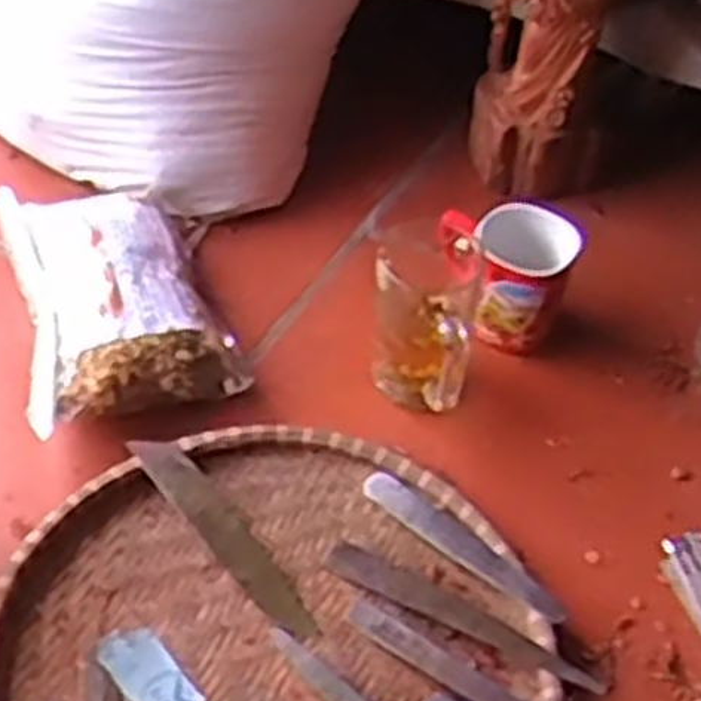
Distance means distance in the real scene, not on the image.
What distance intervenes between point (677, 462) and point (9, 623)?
46.4 centimetres

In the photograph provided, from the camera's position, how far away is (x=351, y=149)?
1.03 m

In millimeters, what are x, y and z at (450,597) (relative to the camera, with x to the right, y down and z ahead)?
(63, 155, 754)

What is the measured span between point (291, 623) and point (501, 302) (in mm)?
289

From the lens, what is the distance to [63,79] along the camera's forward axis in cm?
96.2

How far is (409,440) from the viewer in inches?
33.60

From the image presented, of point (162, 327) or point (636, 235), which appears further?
point (636, 235)

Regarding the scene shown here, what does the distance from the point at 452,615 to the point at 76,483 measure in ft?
0.89

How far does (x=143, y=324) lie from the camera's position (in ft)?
2.72

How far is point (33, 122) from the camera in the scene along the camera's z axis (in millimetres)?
990

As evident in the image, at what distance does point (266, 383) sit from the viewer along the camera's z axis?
875 millimetres

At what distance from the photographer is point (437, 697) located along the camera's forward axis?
716 millimetres

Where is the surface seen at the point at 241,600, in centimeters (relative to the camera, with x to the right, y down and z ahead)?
(-7.0, 15.8, 75.3)

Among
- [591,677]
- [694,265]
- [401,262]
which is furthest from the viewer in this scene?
[694,265]

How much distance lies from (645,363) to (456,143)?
0.26m

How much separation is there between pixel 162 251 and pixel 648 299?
414 millimetres

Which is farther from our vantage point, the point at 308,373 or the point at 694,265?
the point at 694,265

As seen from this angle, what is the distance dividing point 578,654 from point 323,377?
26.9cm

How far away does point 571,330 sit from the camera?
920 millimetres

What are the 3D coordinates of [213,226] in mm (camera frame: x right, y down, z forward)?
(-117, -106, 992)

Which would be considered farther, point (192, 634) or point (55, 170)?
point (55, 170)

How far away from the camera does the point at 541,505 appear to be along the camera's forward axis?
0.82m

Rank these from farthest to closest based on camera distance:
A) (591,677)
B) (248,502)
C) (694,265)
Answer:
(694,265)
(248,502)
(591,677)
